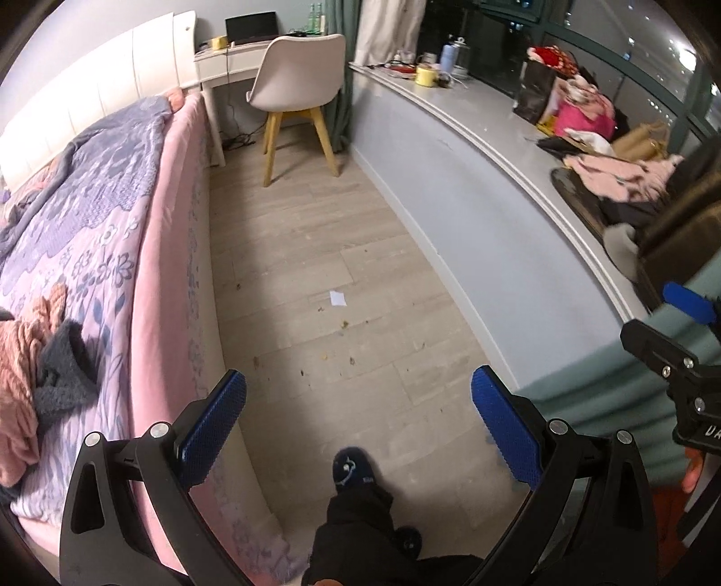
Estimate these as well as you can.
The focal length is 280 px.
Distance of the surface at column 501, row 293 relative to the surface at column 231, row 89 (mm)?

1681 millimetres

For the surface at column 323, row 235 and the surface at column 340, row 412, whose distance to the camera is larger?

the surface at column 323, row 235

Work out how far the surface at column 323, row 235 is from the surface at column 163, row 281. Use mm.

789 millimetres

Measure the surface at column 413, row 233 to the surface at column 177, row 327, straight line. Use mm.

1028 millimetres

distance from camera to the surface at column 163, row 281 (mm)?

508 millimetres

